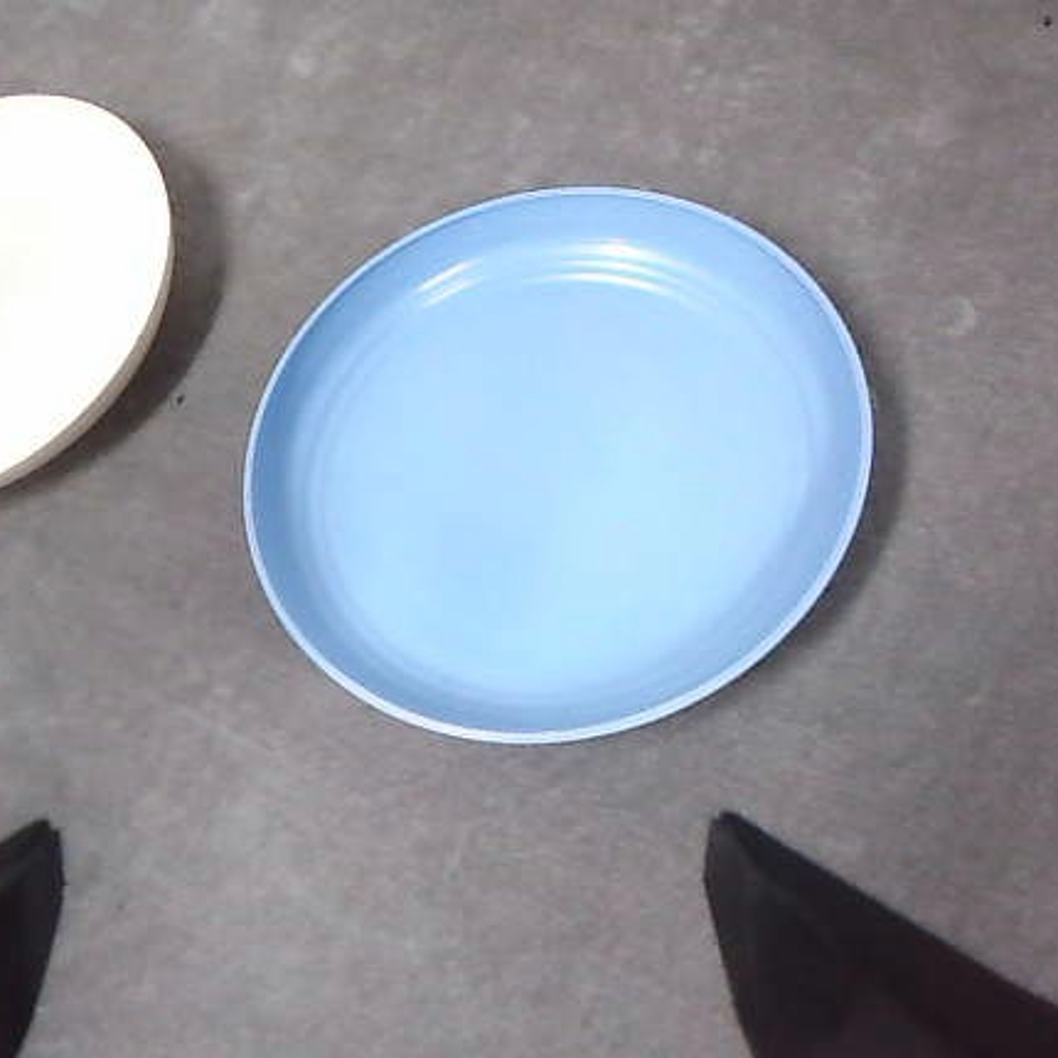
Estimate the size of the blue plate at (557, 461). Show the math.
Actual span: about 19.9 cm
Edge pixels: (274, 606), (842, 323)
Apparent span = sqrt((842 - 274)^2 + (606 - 323)^2) = 635 px
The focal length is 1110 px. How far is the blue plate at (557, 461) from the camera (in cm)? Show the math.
Distance = focal length * actual span / apparent span = 1110 * 19.9 / 635 = 34.8 cm
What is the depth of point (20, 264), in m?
0.482
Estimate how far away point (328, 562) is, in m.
0.381
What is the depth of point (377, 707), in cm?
36.5
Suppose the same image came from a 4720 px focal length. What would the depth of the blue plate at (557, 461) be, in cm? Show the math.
Distance = focal length * actual span / apparent span = 4720 * 19.9 / 635 = 147.9 cm
